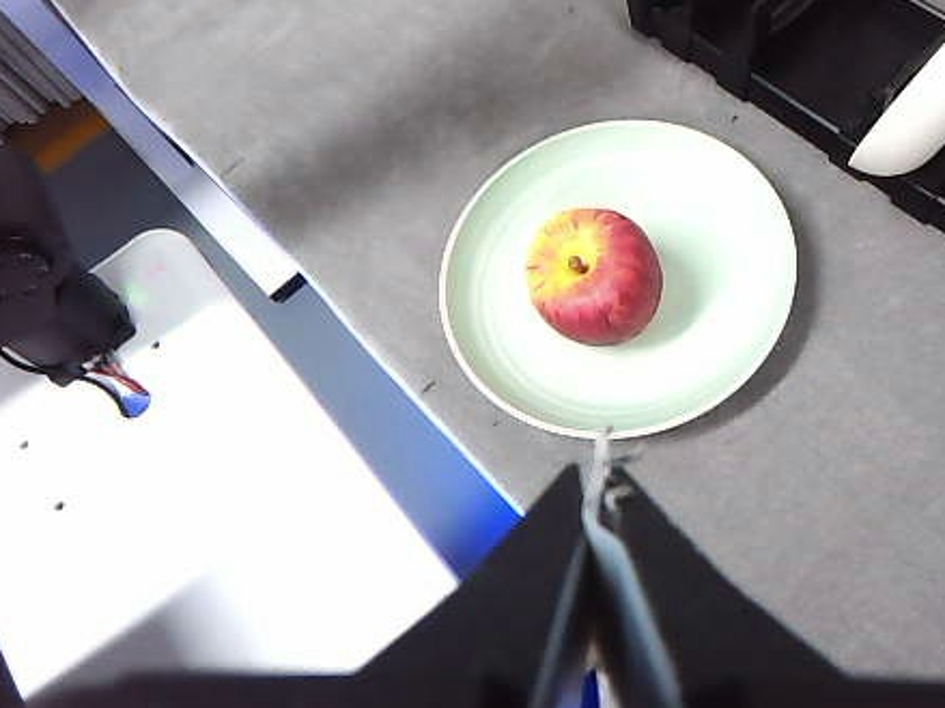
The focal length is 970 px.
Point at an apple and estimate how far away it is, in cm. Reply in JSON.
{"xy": [590, 261], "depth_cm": 49.2}
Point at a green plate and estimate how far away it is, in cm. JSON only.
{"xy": [704, 207], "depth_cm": 56.2}
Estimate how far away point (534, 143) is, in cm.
61.3
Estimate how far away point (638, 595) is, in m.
0.093
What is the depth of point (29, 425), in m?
0.571
